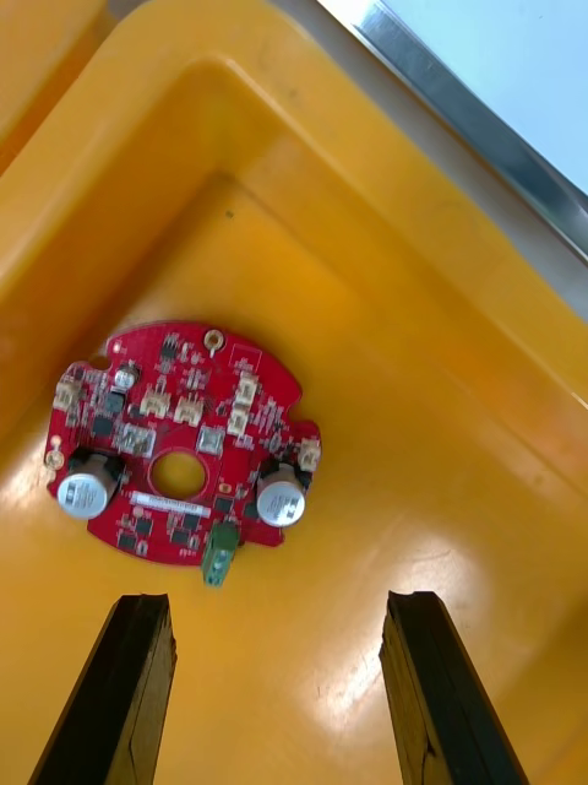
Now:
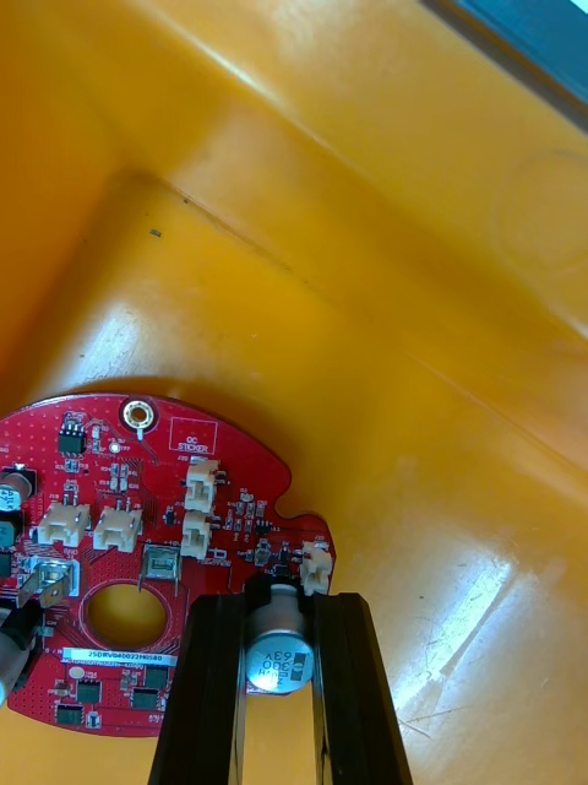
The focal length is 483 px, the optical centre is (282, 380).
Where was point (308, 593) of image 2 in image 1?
[302, 468]
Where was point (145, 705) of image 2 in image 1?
[179, 541]
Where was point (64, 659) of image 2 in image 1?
[131, 500]
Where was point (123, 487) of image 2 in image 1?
[194, 386]
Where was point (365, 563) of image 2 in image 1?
[338, 465]
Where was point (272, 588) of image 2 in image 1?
[279, 464]
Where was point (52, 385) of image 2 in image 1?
[151, 316]
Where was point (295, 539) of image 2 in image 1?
[298, 435]
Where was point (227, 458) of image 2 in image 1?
[264, 376]
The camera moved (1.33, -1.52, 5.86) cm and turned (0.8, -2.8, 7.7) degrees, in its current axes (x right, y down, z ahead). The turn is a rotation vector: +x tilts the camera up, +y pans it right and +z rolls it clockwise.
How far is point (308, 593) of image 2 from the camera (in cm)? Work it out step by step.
Same point in image 1: (302, 468)
Lens distortion: small
With the camera's turn undone = (302, 468) rotated by (-0.8, 2.8, -7.7) degrees = (338, 470)
Parallax in y = 470 - 593 = -123 px
Pixels from centre = 470 - 380 = 90 px
Depth = (focal length * move down - pixels from centre * move ahead) / parallax = (483 * (-1.52) - 90 * 5.86) / (-123) = (-734.16 - 527.4) / (-123) = -1261.56 / (-123) = 10.3 cm
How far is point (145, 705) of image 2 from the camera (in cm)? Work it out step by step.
Same point in image 1: (179, 541)
Lens distortion: small
With the camera's turn undone = (179, 541) rotated by (-0.8, 2.8, -7.7) degrees = (226, 558)
Parallax in y = 558 - 705 = -147 px
Pixels from centre = 558 - 380 = 178 px
Depth = (focal length * move down - pixels from centre * move ahead) / parallax = (483 * (-1.52) - 178 * 5.86) / (-147) = (-734.16 - 1043.08) / (-147) = -1777.24 / (-147) = 12.1 cm
